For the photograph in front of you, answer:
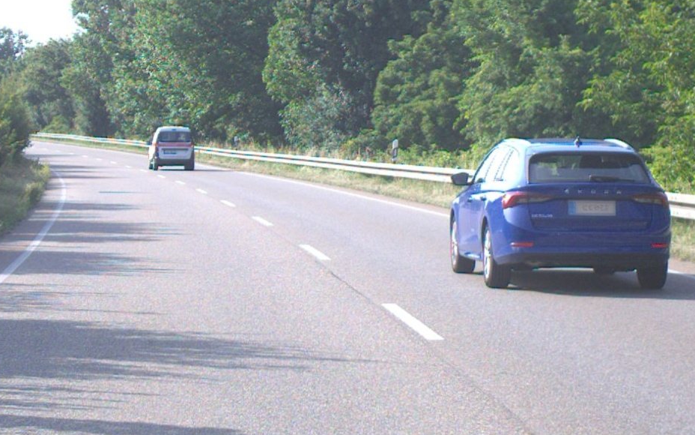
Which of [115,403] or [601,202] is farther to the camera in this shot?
[601,202]

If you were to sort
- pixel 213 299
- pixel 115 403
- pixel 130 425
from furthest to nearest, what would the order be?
1. pixel 213 299
2. pixel 115 403
3. pixel 130 425

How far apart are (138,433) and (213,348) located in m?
5.05

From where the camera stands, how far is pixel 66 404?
14098 millimetres

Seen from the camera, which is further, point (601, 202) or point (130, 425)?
point (601, 202)

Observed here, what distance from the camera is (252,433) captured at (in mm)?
12980

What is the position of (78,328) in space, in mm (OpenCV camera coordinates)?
(-2045, 836, 19467)

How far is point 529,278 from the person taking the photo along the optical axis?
23.8m

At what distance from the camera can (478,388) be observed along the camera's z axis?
15297 millimetres

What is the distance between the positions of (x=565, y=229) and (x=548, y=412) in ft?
30.3

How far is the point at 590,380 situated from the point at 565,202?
7569 millimetres

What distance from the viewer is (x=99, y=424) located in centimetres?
1329

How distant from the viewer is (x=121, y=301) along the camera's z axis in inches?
885

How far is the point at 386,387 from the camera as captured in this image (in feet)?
50.2

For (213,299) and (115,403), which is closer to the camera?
(115,403)

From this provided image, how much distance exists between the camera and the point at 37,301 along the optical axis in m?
22.7

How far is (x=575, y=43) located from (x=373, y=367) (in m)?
51.9

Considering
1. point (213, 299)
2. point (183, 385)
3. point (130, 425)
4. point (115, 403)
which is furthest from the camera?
point (213, 299)

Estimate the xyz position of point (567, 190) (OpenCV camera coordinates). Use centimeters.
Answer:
(197, -24, 2321)

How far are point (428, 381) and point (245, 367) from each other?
1.39 metres

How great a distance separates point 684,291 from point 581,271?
1.57 meters

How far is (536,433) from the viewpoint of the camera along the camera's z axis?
13.1m

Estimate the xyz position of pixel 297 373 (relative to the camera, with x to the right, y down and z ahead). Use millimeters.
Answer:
(-315, 970, 16125)
